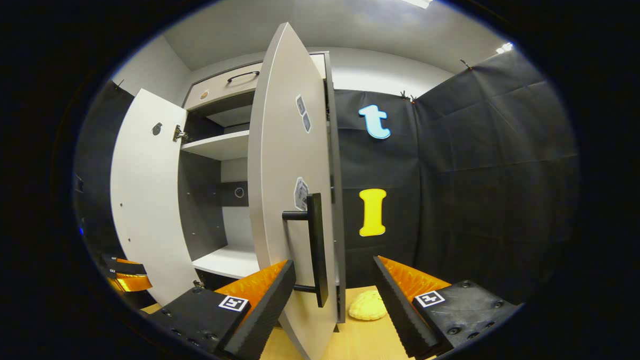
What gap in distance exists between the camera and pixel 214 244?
0.563 m

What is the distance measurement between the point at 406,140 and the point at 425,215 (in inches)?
24.62

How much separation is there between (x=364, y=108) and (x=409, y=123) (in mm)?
376

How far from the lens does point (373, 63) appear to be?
4.287 ft

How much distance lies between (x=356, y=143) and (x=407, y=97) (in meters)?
0.744

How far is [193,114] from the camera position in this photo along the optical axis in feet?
1.522

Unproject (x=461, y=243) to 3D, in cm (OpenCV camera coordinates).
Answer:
(79.9, 40.6, 64.5)

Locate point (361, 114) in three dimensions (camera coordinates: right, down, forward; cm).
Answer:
(29.7, -54.6, 113.6)

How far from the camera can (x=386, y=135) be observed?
3.628 feet

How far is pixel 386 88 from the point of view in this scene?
1.259 m

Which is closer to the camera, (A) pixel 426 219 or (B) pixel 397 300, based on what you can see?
(B) pixel 397 300

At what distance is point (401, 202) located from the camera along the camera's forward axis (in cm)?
105.0

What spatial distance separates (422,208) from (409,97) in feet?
3.540

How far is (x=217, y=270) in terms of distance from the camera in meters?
0.396

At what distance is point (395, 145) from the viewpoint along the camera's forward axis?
43.26 inches

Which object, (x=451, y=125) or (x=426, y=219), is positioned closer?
(x=451, y=125)

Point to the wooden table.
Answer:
(359,342)

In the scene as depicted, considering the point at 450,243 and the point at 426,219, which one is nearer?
the point at 450,243
